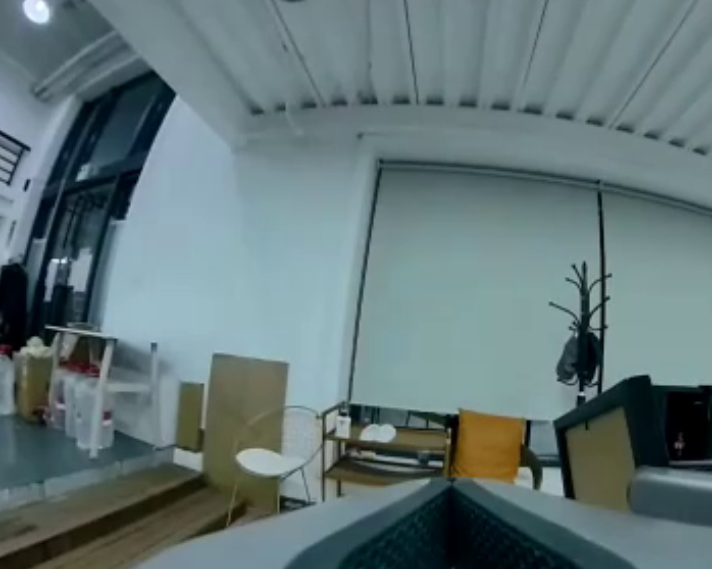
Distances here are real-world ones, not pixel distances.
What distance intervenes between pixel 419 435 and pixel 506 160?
209.7 cm

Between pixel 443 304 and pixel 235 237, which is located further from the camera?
pixel 235 237

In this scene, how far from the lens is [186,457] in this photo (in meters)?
2.004

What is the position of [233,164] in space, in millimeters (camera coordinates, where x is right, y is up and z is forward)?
(-1065, 1022, 2665)

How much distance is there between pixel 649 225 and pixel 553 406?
172.3 centimetres

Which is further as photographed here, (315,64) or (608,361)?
(315,64)

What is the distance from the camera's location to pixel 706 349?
1.360m

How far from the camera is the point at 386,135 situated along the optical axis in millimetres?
2294

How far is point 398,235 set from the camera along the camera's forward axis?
90.20 inches

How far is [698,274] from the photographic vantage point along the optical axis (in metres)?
1.527

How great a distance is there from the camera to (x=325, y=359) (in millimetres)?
1992

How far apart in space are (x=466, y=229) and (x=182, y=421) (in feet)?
8.319

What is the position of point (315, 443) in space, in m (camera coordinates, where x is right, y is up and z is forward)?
(-0.303, -1.005, 1.875)

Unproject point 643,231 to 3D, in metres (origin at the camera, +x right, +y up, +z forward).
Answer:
(2.215, 0.519, 1.764)

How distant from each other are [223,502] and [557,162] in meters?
3.332

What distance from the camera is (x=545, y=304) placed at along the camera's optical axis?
1854 mm

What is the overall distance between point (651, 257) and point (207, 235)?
354.3 cm

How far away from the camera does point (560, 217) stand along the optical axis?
6.532 ft

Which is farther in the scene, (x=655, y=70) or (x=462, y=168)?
(x=462, y=168)

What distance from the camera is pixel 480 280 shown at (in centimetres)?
203.1

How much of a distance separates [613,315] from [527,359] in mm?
760
